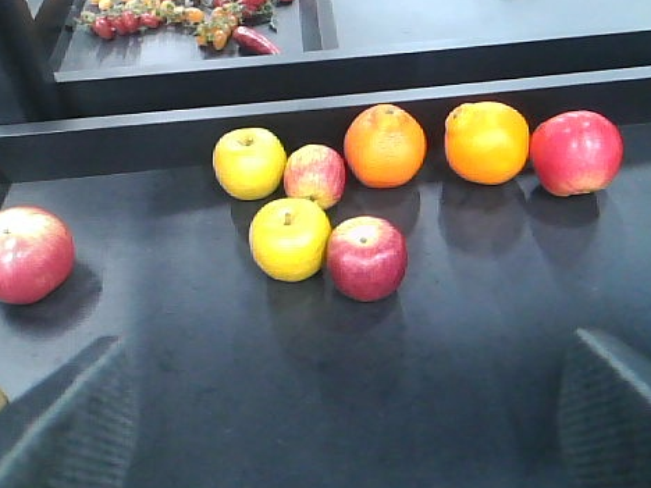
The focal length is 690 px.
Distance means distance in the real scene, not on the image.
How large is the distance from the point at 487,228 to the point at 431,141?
147 mm

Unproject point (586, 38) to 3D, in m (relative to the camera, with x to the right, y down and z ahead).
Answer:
(0.330, -0.261, 0.854)

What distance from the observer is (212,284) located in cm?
69.3

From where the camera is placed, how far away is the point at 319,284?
0.683 meters

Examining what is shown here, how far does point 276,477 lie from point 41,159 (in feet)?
1.560

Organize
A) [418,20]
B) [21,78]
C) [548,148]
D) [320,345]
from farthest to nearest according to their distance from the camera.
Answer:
[418,20] > [21,78] > [548,148] > [320,345]

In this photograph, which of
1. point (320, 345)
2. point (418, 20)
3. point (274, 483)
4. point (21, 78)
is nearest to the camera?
point (274, 483)

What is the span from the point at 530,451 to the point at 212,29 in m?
0.734

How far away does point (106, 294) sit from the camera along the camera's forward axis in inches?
27.25

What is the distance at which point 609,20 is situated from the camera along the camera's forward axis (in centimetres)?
100.1

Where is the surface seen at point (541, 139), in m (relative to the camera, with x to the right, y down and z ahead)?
(0.228, -0.110, 0.717)

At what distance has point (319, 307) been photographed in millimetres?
661

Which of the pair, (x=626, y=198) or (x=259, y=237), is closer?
(x=259, y=237)

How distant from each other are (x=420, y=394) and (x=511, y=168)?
0.278 meters

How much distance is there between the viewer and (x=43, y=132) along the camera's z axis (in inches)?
30.73

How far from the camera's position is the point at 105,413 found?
4.18 inches

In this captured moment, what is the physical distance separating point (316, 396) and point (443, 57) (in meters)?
0.480

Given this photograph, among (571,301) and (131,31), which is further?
(131,31)

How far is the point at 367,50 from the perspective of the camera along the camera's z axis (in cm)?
85.9

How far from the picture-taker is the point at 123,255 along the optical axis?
2.393 ft

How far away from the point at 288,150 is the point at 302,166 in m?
0.104

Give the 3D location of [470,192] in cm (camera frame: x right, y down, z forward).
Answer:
(16.3, -5.8, 76.5)

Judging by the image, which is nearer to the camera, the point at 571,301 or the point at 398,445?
the point at 398,445
